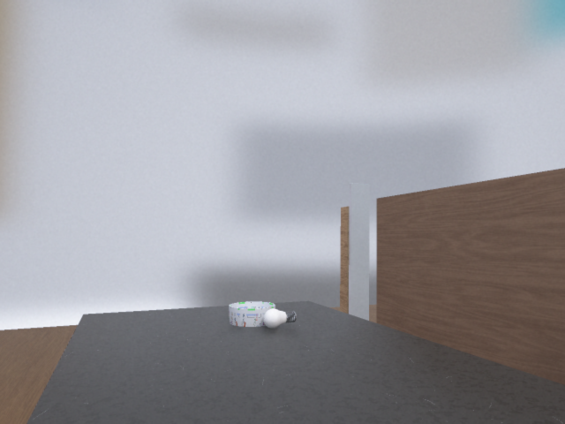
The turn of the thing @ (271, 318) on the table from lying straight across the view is 26°.
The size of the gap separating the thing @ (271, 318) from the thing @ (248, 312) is 10 millimetres.
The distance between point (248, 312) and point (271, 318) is 64 millimetres.
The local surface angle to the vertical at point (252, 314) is 1°.
